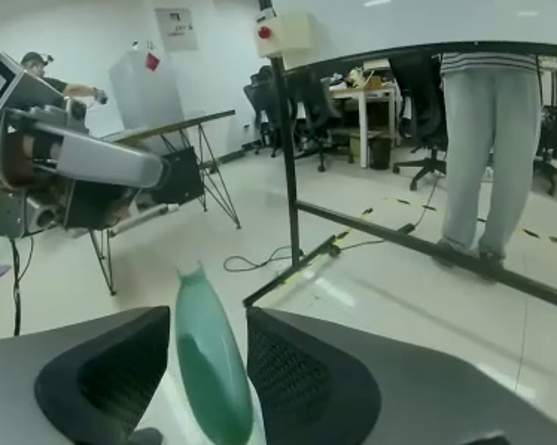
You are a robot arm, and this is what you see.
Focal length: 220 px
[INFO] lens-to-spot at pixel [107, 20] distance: 1.77m
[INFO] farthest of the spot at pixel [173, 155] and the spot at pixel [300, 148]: the spot at pixel [300, 148]
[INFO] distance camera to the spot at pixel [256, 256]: 1.49m
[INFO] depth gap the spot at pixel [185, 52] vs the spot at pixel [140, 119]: 0.48m
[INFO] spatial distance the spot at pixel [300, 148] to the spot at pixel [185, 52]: 2.37m
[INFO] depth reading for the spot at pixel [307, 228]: 1.71m
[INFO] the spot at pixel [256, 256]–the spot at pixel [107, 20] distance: 3.74m
